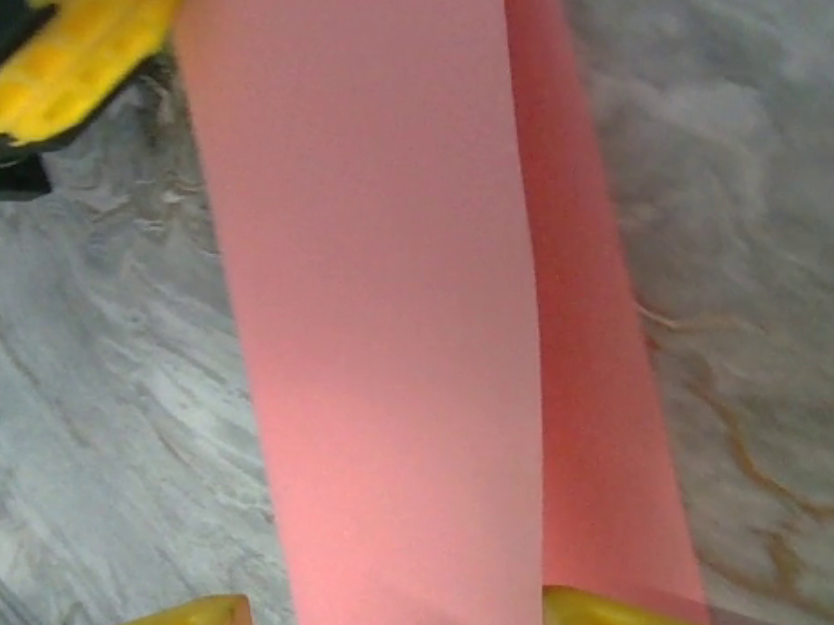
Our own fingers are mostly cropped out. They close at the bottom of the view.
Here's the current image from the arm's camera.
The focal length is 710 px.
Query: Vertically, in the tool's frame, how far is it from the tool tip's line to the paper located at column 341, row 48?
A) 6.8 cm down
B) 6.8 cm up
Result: B
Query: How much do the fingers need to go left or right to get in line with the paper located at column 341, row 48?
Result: 0.8 cm left
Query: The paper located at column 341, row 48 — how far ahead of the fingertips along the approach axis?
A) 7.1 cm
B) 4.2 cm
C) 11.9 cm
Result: A
